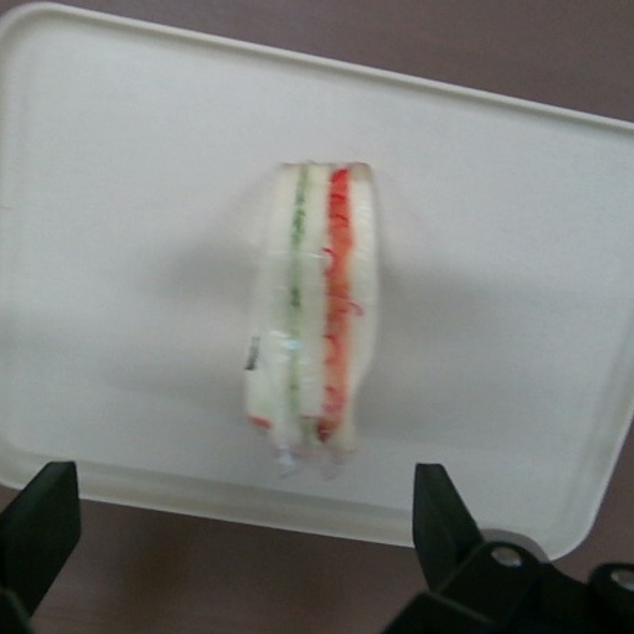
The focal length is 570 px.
Could you estimate how far the sandwich at pixel (311, 314) is from the camera?
[a] 24.9 cm
[b] 3.8 cm
[c] 7.1 cm
[d] 13.3 cm
-> a
Specify the displacement of the fingertips to the tray at pixel (524, 223), resolved along the gripper's left-right, up-down and forward-back axes.
[a] right by 13.9 cm / up by 6.3 cm / forward by 15.8 cm
[b] left by 13.9 cm / up by 6.3 cm / forward by 15.8 cm
[c] right by 13.9 cm / down by 6.3 cm / forward by 15.8 cm
[d] left by 13.9 cm / down by 6.3 cm / forward by 15.8 cm
-> a
Tell me which way, left or right, the TCP should go for the sandwich at pixel (311, 314).
[a] left
[b] right
-> b
From the camera's perspective on the wrist, up or down to point at the sandwich at pixel (311, 314)?
[a] down
[b] up
-> b
